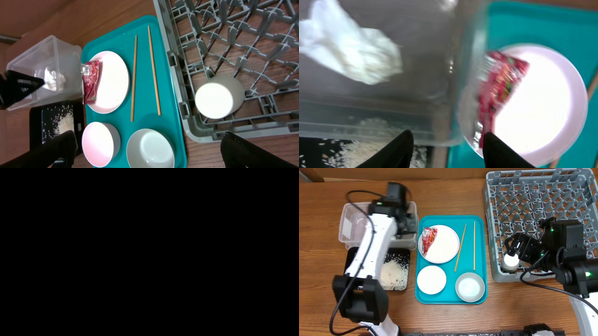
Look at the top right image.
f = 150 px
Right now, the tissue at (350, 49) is 17 cm from the gripper tips.
